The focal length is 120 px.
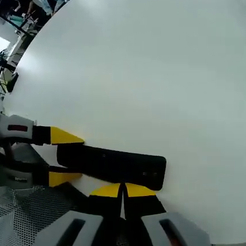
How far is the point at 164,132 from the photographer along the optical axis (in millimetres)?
132

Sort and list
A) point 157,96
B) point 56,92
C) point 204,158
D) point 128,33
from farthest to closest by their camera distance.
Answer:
1. point 56,92
2. point 128,33
3. point 157,96
4. point 204,158

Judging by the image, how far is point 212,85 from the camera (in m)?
0.118

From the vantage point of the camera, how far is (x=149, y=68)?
0.152 meters

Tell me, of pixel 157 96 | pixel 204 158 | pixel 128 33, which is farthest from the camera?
pixel 128 33

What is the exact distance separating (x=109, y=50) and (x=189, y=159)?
0.669 feet

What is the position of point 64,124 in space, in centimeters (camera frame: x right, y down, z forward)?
(-9.9, 0.1, 18.9)

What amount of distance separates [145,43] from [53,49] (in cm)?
28.2

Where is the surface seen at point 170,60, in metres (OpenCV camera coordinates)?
(0.066, -0.088, 0.143)

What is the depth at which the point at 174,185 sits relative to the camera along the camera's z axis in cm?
11.6

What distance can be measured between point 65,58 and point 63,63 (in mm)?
17

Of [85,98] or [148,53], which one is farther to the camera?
[85,98]

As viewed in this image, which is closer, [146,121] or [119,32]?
[146,121]

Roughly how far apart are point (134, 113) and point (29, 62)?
0.517m

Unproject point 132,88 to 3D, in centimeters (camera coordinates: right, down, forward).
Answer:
(1.2, -4.5, 15.6)

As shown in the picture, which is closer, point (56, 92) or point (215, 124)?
point (215, 124)

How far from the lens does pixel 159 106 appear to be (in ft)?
0.456

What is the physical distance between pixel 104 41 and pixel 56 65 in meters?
0.136

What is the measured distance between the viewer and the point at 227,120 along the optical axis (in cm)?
10.5

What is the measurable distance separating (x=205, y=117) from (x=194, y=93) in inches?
1.26

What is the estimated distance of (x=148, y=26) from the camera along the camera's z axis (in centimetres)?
16.7

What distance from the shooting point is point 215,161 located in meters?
0.103

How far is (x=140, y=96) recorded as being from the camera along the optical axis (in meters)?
0.150
